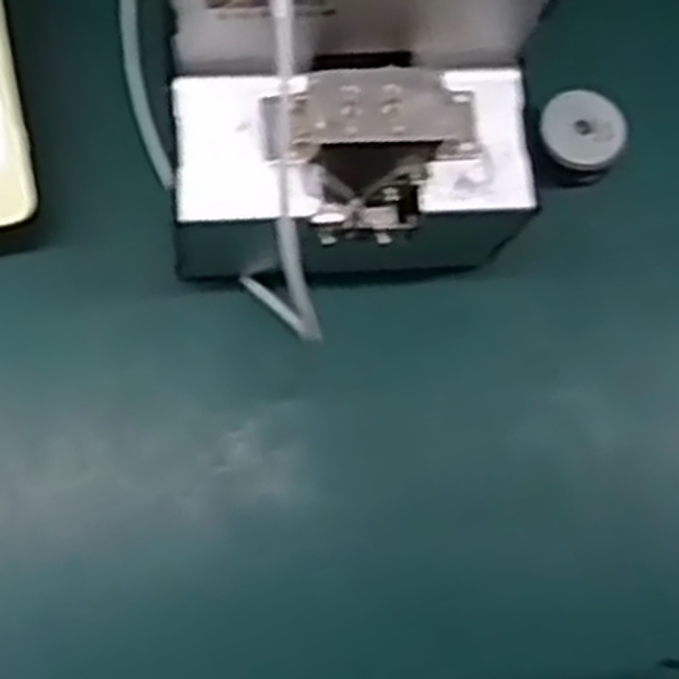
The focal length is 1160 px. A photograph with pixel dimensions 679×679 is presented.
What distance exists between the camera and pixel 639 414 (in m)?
0.480

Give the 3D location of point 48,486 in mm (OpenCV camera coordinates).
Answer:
(-112, 57, 442)

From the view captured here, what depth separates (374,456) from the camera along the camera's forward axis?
462mm

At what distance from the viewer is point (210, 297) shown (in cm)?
45.7

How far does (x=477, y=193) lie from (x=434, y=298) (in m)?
0.076

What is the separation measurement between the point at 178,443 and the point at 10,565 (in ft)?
0.257

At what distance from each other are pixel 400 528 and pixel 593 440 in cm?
8.4

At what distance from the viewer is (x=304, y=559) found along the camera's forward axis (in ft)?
1.498

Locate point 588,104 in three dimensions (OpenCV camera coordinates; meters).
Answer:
(0.099, -0.095, 0.473)

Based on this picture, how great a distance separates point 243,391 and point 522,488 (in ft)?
0.378

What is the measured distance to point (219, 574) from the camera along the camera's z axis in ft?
1.480

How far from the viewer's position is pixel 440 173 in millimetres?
402

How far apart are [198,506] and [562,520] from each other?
14.2cm

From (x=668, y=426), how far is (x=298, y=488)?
0.149 metres

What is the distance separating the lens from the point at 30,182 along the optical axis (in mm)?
428

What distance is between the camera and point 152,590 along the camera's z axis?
445 mm

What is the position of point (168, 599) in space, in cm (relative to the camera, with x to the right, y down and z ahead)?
(-6.6, 9.9, 44.6)

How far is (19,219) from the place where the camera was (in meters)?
0.428
